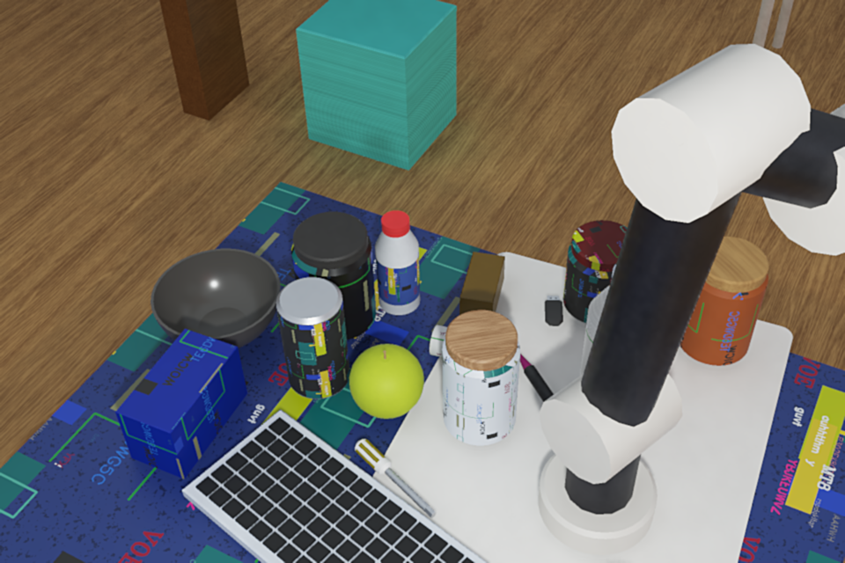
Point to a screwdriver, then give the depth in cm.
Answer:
(386, 470), 102.6 cm

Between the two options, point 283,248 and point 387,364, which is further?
point 283,248

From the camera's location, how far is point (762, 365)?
1128mm

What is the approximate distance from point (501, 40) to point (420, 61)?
64.5 centimetres

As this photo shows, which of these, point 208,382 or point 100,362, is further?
point 100,362

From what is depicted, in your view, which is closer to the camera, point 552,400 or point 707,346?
point 552,400

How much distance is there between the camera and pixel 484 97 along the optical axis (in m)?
2.821

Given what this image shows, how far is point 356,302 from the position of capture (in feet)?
3.700

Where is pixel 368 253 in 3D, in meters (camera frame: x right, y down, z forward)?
(-0.057, -0.029, 1.111)

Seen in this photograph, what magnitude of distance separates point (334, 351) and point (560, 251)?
4.530 ft

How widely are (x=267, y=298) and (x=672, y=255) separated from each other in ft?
1.945

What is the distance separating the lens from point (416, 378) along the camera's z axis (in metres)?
1.055

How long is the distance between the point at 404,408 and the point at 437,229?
141.0 cm

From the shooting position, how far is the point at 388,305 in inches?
46.80

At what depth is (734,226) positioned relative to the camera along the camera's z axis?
2.428 m

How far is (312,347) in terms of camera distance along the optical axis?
1048 mm

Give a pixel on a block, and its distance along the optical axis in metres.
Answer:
(482, 283), 1.172 metres

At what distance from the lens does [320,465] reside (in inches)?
40.51

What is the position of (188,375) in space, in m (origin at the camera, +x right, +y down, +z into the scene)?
(-0.231, 0.092, 1.037)
